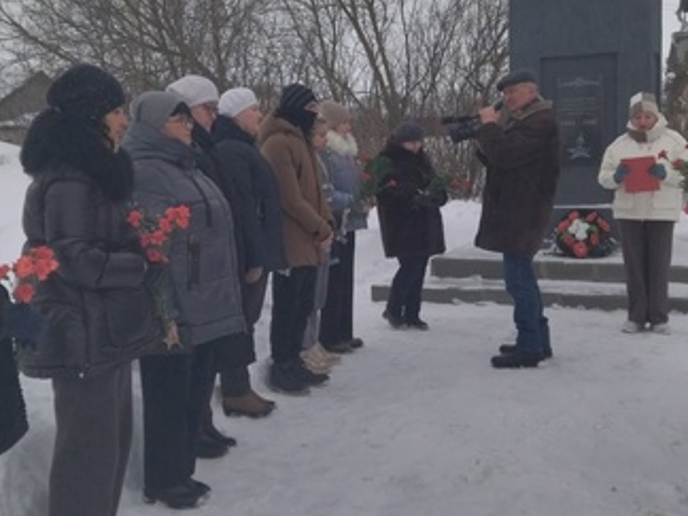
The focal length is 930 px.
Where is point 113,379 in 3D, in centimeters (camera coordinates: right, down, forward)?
(-75, 39, 302)

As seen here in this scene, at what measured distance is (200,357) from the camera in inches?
160

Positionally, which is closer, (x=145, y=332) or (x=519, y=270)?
(x=145, y=332)

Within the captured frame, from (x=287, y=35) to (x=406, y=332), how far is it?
26.7ft

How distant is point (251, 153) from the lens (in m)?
4.74

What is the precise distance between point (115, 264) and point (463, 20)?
515 inches

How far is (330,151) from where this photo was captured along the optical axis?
6.41 meters

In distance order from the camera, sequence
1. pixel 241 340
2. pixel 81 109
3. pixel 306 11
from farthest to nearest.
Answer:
pixel 306 11, pixel 241 340, pixel 81 109

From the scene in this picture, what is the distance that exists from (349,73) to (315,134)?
901 centimetres

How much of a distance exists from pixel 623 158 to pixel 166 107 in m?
4.04

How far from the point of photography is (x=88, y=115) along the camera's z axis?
2.98 metres

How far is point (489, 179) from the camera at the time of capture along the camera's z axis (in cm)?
594

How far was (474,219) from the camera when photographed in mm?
12203

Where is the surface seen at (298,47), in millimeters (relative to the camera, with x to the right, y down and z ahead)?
(-703, -3239, 14148)

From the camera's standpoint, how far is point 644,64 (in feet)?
27.9

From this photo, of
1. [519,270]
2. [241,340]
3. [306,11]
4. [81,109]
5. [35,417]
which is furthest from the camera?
[306,11]

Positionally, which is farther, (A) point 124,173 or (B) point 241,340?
(B) point 241,340

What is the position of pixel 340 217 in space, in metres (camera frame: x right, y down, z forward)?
(-0.02, -0.28, 6.31)

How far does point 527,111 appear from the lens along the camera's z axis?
5.76 meters

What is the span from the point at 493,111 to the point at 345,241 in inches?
57.1

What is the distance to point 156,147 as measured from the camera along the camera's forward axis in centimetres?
369

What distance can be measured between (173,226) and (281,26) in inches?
443
